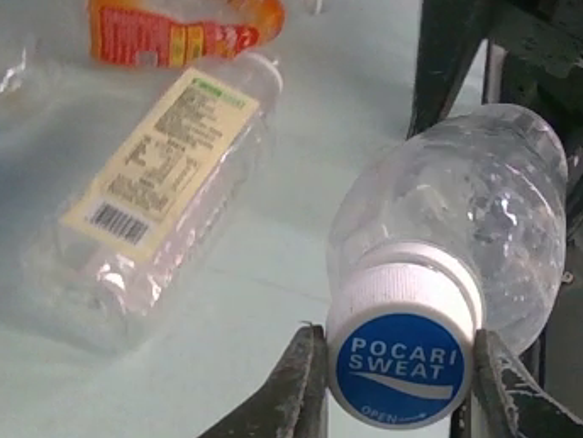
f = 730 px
- distant one of the spot at pixel (183, 370), the spot at pixel (343, 107): the spot at pixel (343, 107)
- shallower of the spot at pixel (188, 391) and the spot at pixel (21, 141): the spot at pixel (188, 391)
- the spot at pixel (44, 170) distance from viewpoint: 0.53 m
- the spot at pixel (43, 389)-the spot at pixel (419, 318) closer to camera: the spot at pixel (419, 318)
